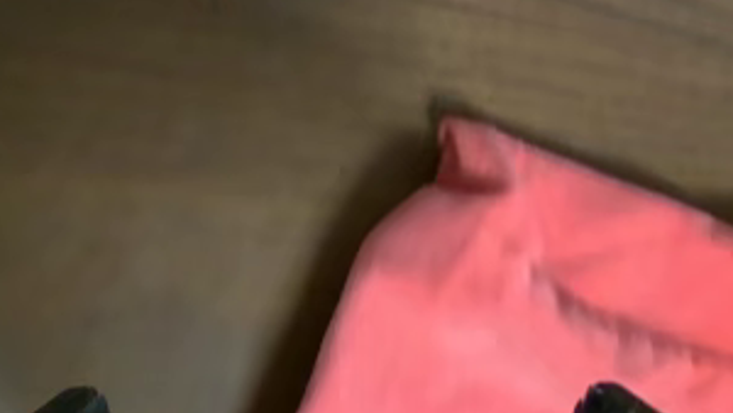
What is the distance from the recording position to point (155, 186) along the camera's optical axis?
0.585 ft

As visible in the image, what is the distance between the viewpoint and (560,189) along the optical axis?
207 millimetres

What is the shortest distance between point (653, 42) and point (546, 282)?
8.2 cm

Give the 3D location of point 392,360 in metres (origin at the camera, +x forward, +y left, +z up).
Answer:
(0.191, -0.006, -0.036)

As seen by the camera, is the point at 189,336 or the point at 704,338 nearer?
the point at 189,336

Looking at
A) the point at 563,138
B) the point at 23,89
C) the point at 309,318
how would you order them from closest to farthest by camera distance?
the point at 23,89 → the point at 309,318 → the point at 563,138

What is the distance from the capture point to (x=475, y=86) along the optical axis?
210 mm

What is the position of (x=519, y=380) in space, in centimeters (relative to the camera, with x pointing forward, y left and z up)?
(20.5, -3.8, -4.3)

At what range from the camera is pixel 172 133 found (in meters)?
0.180

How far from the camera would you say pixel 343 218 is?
195mm

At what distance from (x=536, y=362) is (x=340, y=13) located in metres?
0.101

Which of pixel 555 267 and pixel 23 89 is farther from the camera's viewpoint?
pixel 555 267

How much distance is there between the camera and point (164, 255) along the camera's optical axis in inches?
7.04

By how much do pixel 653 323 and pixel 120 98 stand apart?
0.153 m

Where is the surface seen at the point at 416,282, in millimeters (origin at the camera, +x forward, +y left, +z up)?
(190, -12, -18)

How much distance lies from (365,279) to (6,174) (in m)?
0.082

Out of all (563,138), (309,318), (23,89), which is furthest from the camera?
(563,138)

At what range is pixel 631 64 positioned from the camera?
0.754 ft

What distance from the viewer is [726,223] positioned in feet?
0.784

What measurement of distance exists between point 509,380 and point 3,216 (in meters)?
0.126

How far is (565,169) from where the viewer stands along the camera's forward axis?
20.9 centimetres

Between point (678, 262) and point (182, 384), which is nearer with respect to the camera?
point (182, 384)

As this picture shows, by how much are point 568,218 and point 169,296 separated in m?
0.102
